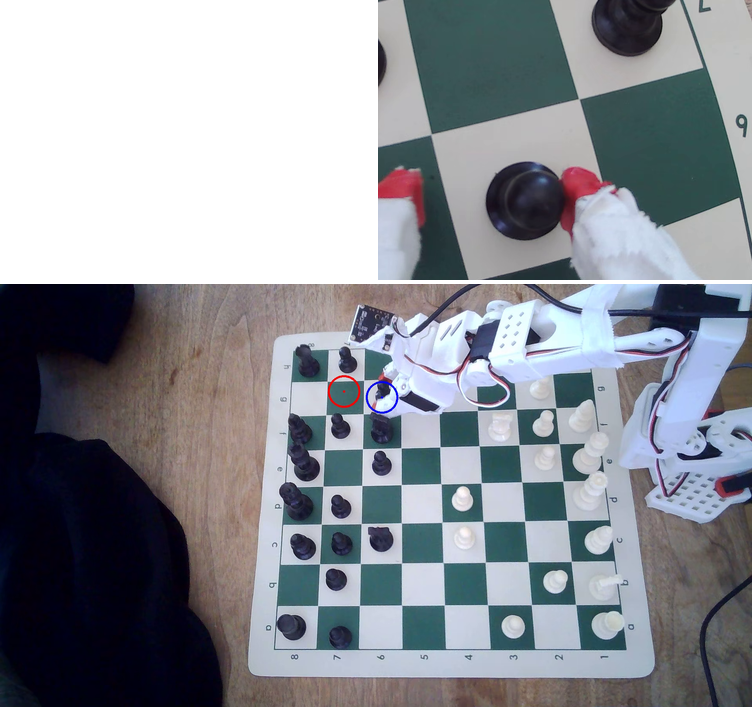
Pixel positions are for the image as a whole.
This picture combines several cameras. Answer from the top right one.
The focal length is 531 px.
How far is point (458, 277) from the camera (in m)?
0.118
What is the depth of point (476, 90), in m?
0.130
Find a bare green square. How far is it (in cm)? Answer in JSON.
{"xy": [490, 57], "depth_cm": 13.2}
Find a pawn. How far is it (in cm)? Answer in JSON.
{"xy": [527, 198], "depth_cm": 10.3}
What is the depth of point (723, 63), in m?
0.137
